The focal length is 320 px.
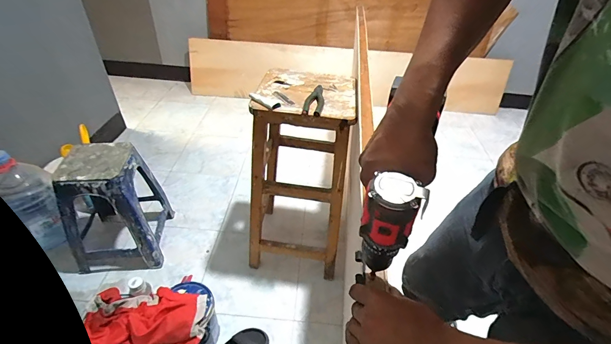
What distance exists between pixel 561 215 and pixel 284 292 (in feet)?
3.796

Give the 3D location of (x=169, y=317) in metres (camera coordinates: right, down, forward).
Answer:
(-0.417, 0.445, 0.985)

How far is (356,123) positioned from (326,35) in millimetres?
1723

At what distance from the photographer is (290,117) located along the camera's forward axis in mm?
932

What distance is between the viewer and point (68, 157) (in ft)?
3.852

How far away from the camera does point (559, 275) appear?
14.01 inches

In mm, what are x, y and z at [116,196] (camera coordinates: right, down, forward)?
(-681, 87, 1157)

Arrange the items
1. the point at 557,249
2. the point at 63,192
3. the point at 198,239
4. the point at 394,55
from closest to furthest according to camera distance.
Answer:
the point at 557,249
the point at 63,192
the point at 198,239
the point at 394,55

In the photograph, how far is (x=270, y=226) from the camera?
5.405ft

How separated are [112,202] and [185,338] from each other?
21.89 inches

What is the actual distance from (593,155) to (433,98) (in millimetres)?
146

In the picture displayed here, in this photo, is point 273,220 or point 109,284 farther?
point 273,220

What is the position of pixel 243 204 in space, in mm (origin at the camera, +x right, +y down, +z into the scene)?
(-327, 174, 1710)

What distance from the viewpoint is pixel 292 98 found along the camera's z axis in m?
0.980

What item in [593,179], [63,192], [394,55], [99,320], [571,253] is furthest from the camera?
[394,55]

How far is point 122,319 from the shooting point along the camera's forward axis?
0.988 meters

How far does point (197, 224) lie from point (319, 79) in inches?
38.04

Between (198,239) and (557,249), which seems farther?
(198,239)

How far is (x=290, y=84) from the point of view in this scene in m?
1.089

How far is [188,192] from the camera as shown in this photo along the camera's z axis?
5.659ft

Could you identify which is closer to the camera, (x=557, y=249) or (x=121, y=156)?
(x=557, y=249)

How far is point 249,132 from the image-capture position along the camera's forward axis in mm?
2243

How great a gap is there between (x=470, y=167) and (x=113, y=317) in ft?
6.846
